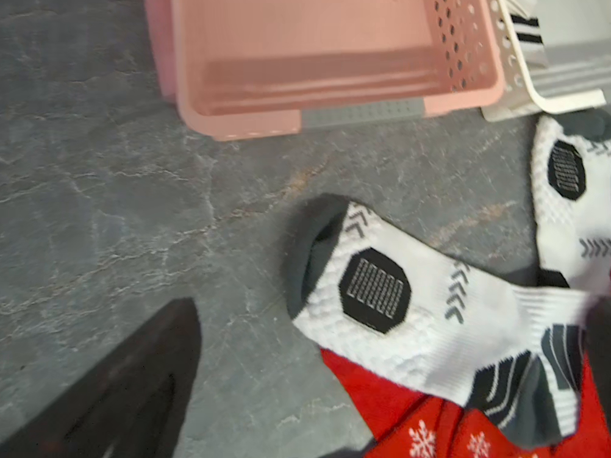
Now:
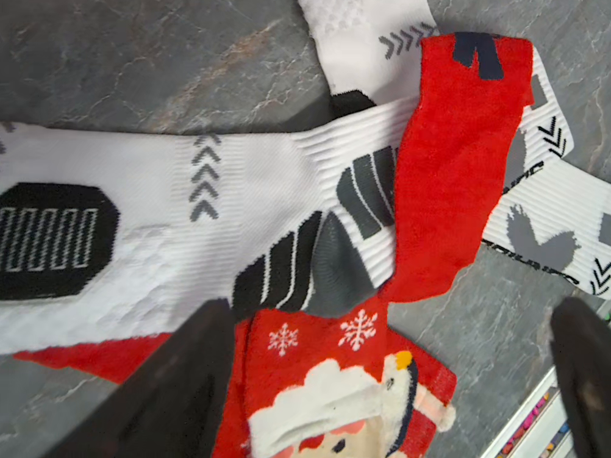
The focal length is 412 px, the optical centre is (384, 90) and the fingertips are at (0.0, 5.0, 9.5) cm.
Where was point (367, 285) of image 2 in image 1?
[555, 429]
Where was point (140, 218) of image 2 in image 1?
[420, 300]
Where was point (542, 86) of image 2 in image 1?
out of view
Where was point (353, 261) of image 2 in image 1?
[546, 404]
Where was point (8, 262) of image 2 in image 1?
[359, 294]
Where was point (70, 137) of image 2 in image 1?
[393, 230]
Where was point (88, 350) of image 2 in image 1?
[369, 379]
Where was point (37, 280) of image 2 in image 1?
[369, 313]
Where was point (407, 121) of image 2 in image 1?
[592, 311]
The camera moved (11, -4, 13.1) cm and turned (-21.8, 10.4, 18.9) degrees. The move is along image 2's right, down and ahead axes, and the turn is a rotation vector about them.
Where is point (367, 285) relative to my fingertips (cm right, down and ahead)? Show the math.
Same point in image 1: (555, 429)
Lens distortion: small
Without the rotation = (555, 429) rotated by (21.8, -10.4, -18.9) degrees = (507, 168)
Parallax in x = 507 - 367 = 140 px
Pixels from centre = 507 - 384 = 123 px
Depth = (focal length × move right - pixels from centre × move ahead) / parallax = (412 × 11 - 123 × 13.1) / 140 = (4532 - 1611.3) / 140 = 2920.7 / 140 = 20.9 cm
Right of the camera ≈ -0.9 cm
Down from the camera ≈ 9.3 cm
Offset = (right, down, depth) - fingertips = (-0.9, 9.3, 20.9) - (0.0, 5.0, 9.5) = (-0.9, 4.3, 11.4) cm
Between the fingers? no
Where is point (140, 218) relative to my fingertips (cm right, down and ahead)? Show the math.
Same point in image 1: (420, 300)
Lens distortion: small
Without the rotation = (420, 300) rotated by (21.8, -10.4, -18.9) degrees = (380, 120)
Parallax in x = 380 - 140 = 240 px
Pixels from centre = 380 - 384 = -4 px
Depth = (focal length × move right - pixels from centre × move ahead) / parallax = (412 × 11 - (-4) × 13.1) / 240 = (4532 - (-52.4)) / 240 = 4584.4 / 240 = 19.1 cm
Right of the camera ≈ -11.4 cm
Down from the camera ≈ 5.6 cm
Offset = (right, down, depth) - fingertips = (-11.4, 5.6, 19.1) - (0.0, 5.0, 9.5) = (-11.4, 0.6, 9.6) cm
Between the fingers? no
